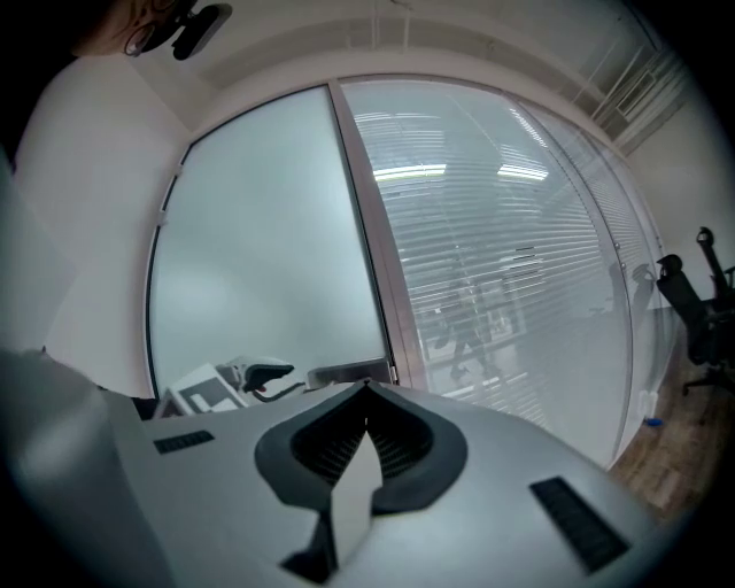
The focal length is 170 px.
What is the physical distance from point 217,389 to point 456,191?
624 mm

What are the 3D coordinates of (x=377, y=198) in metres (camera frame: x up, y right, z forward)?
(0.249, 0.028, 0.403)

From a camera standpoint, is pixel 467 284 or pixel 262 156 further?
pixel 262 156

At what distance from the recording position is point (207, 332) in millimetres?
394

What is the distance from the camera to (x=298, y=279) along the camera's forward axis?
40.3 centimetres

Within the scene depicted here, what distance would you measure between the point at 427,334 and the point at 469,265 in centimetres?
19.6

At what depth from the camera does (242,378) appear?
0.637ft

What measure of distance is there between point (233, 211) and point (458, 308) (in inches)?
27.99

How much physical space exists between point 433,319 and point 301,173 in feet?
1.84

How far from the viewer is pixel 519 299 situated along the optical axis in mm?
363

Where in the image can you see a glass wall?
[518,229]

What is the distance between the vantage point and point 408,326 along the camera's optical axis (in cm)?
34.7

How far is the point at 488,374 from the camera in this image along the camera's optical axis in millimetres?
343

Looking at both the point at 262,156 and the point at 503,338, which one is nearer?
the point at 503,338

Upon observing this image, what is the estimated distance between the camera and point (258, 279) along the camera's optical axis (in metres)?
0.41

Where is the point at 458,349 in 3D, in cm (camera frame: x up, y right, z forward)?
(-12.0, 21.0, 35.6)

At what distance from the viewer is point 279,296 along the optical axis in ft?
1.31
